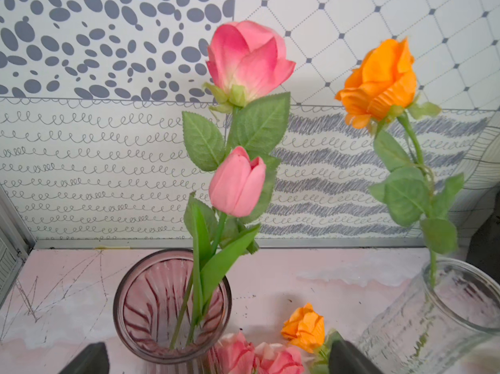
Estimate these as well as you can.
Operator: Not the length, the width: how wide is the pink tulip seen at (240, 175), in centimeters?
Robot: roughly 3.5 cm
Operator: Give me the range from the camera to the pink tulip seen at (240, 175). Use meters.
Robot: roughly 0.186 m
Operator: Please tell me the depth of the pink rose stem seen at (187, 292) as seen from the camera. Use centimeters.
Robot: roughly 25.4 cm
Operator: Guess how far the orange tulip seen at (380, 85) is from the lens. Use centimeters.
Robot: roughly 22.2 cm
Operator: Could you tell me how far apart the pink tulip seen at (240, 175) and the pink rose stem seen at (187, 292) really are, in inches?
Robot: roughly 5.0 in
